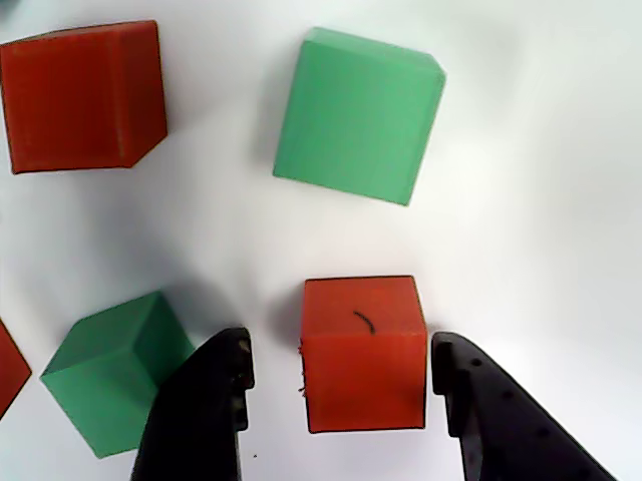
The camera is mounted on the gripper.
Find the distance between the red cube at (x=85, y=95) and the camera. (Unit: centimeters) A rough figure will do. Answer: Close to 7 cm.
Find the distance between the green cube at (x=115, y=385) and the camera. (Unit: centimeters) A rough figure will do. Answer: Close to 9 cm.
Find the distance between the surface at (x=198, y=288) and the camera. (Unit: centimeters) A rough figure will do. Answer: Close to 10 cm.
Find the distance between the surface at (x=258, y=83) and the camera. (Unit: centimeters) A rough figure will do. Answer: Close to 9 cm.
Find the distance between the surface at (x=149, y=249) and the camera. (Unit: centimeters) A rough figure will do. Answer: Close to 10 cm.
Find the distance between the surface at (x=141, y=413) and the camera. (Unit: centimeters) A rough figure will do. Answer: Close to 9 cm.
